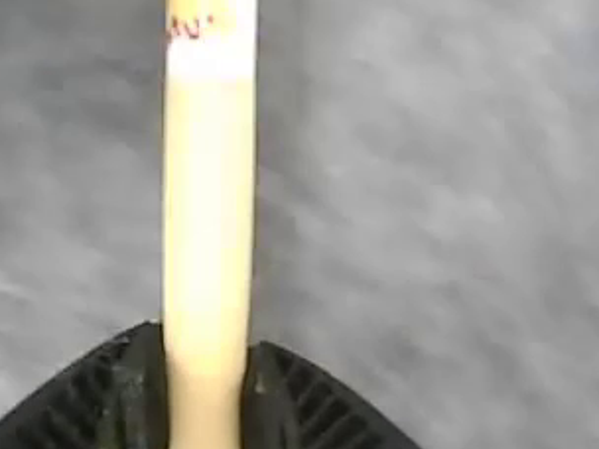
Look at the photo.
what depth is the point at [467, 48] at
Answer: 12.5cm.
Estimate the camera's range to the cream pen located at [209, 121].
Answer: 11.1cm.
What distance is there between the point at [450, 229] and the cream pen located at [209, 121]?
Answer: 4.2cm.
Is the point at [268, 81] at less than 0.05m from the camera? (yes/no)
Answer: No.
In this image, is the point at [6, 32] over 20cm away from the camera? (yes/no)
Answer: No.
